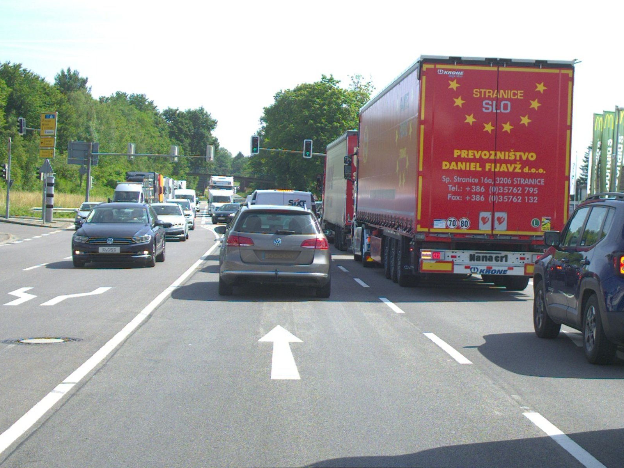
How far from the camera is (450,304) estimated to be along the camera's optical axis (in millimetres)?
20122

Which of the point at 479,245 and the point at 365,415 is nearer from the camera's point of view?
the point at 365,415

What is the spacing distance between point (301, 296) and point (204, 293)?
1.53 m

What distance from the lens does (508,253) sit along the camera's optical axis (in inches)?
881

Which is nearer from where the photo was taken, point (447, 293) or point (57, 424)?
point (57, 424)

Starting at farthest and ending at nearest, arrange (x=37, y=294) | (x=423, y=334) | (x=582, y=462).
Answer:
(x=37, y=294), (x=423, y=334), (x=582, y=462)

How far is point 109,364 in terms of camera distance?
12108 mm

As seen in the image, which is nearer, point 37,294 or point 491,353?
point 491,353

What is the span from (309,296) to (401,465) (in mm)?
13115

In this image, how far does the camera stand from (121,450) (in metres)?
8.15

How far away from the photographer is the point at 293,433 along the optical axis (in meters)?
8.77

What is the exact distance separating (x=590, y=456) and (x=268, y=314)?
389 inches

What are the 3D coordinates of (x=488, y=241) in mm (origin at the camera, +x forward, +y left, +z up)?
(25733, -3397, -141)

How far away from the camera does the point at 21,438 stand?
27.7 feet

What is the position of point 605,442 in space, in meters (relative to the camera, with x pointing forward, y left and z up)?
(8.52, -1.88, -1.33)

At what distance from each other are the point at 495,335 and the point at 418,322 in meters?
1.66

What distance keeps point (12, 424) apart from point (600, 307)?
20.0 feet

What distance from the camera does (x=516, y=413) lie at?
9.69 m

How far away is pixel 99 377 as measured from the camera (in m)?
11.3

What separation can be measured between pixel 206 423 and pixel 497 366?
4187 millimetres

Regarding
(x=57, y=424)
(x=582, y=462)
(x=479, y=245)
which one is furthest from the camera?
(x=479, y=245)

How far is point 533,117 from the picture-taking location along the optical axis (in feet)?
72.2

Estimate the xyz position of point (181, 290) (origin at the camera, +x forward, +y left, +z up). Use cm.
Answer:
(2160, 210, -90)
